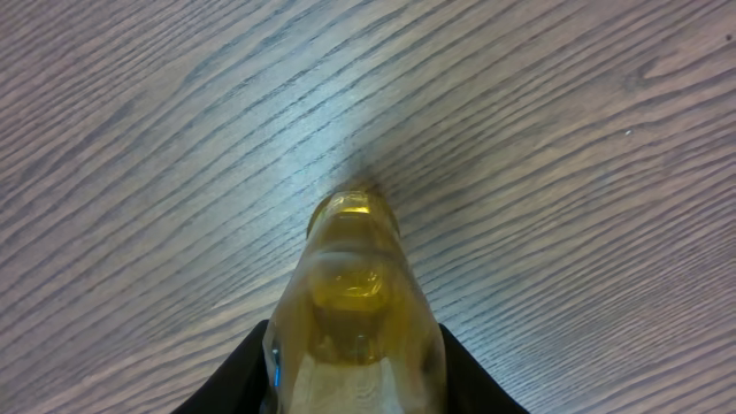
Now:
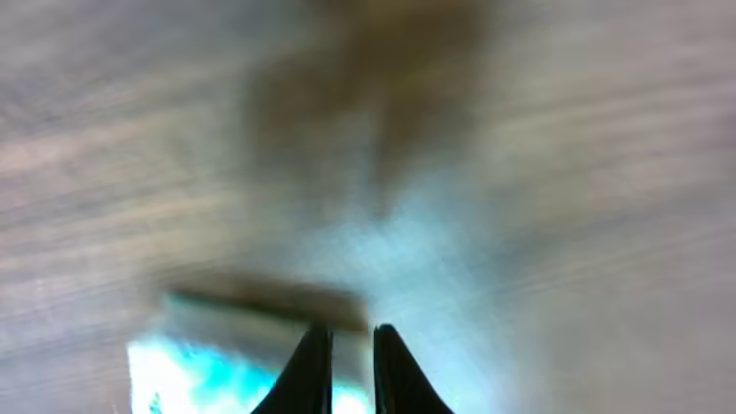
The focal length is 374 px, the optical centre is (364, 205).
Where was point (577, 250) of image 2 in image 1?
out of view
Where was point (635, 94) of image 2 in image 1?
[187, 387]
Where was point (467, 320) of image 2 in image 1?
out of view
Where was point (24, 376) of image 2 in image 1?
out of view
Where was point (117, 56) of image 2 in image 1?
out of view
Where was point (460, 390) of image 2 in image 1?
out of view
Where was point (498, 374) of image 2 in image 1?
out of view
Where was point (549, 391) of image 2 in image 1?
out of view
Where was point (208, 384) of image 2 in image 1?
out of view
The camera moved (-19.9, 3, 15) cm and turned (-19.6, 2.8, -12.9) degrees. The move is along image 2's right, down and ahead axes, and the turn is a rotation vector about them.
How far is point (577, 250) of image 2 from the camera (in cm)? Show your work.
In image 1: out of view, so can't triangulate
Depth: about 11.3 cm
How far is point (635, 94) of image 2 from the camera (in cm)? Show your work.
In image 1: (187, 387)
Lens distortion: small
With the camera's turn undone = (187, 387) rotated by (19.6, -2.8, 12.9) degrees = (159, 208)
Disparity in x = 159 - 635 = -476 px
Pixels from centre = 159 - 364 = -205 px
Depth = (focal length * move right - pixels from centre * move ahead) / disparity = (374 * (-19.9) - (-205) * 15) / (-476) = (-7442.6 - (-3075)) / (-476) = -4367.6 / (-476) = 9.2 cm
